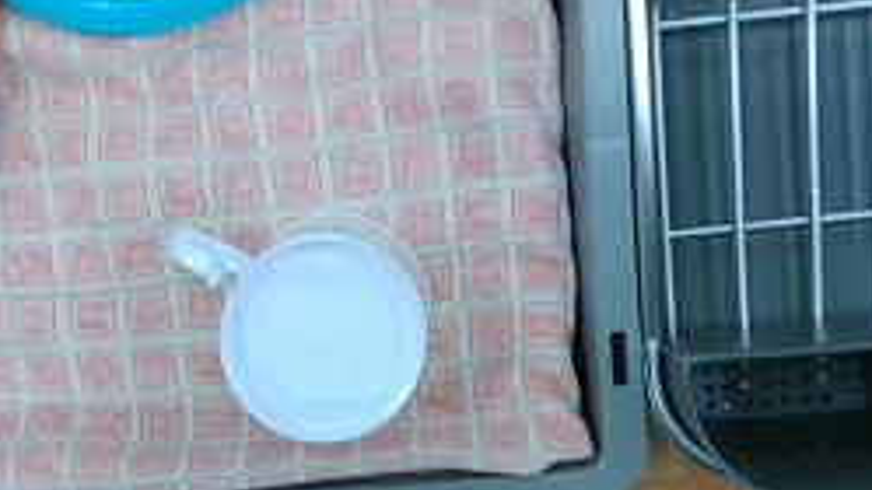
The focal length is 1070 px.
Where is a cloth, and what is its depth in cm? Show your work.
Position in the image: (383, 85)
Edges: (216, 18), (246, 489)
Apparent span = √((246 - 216)² + (489 - 18)²) = 472 px
Real span ≈ 17.8 cm
Distance = focal length · real span / apparent span = 1070 · 17.8 / 472 = 40.4 cm
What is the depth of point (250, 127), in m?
0.403
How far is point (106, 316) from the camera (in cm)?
42.2
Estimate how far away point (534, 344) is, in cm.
40.3
